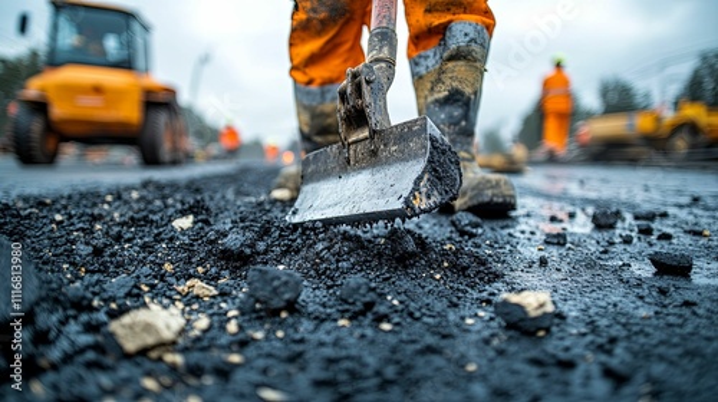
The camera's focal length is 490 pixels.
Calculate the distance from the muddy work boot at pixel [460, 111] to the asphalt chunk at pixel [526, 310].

About 594 mm, straight-line.

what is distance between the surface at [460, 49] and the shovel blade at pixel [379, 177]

It comes to 415 mm.

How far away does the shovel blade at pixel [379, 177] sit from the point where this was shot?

Looks like 811 mm.

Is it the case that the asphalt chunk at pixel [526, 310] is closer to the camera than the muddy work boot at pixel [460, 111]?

yes

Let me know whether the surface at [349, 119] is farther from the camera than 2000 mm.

no

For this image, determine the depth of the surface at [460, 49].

The surface at [460, 49] sits about 1047 mm away.

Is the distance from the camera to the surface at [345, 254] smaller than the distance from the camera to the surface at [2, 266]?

no

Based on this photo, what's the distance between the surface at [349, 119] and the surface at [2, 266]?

555 mm

